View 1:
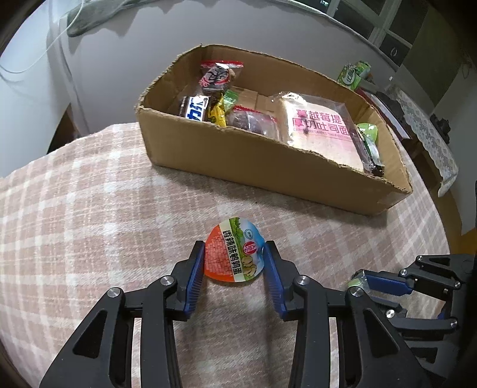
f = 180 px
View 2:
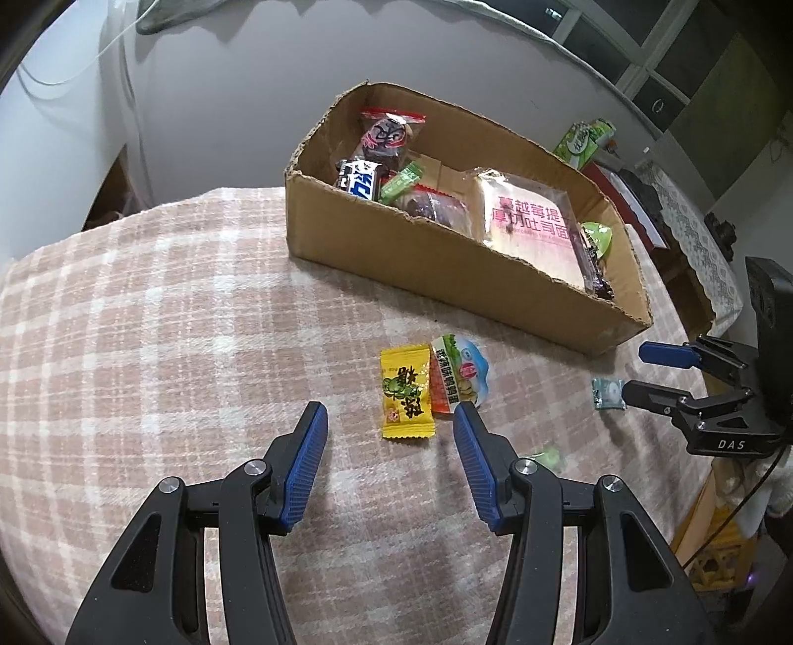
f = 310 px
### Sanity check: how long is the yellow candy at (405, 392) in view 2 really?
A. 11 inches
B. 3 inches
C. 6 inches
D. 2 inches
D. 2 inches

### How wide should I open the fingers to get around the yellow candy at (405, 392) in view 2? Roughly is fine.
1 inch.

